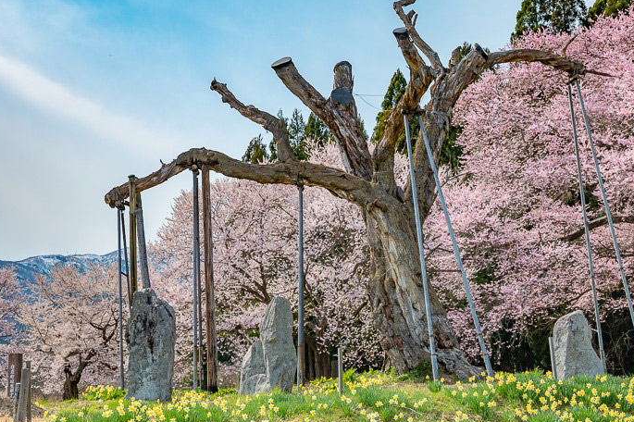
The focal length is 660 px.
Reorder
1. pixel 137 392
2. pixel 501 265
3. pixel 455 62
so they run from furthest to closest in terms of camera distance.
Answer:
pixel 501 265, pixel 455 62, pixel 137 392

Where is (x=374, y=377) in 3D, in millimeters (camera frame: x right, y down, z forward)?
(950, 2747, 10791)

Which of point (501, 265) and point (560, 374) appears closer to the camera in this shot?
point (560, 374)

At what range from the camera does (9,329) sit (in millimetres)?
34052

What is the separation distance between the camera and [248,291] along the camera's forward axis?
70.8 ft

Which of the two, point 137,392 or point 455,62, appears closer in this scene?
point 137,392

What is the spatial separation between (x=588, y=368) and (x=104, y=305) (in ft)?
65.2

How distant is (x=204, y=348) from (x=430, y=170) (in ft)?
38.3

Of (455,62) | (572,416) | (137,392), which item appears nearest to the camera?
(572,416)

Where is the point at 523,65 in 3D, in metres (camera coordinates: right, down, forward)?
(6.41, -4.53, 20.33)

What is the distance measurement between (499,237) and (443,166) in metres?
5.42

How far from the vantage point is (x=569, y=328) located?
384 inches

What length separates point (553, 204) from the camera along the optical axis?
1847 centimetres

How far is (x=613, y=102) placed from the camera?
15.8m

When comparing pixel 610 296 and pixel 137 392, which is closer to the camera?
pixel 137 392

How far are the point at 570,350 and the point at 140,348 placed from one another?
6.21m

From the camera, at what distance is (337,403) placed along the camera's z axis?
686cm

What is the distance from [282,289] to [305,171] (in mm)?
10292

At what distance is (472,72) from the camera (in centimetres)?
1172

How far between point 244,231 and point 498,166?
8.39m

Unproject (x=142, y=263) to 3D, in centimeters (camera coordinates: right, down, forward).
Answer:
(-264, 79, 1008)

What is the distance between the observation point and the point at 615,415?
6.37 m

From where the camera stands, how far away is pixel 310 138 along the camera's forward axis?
3119cm
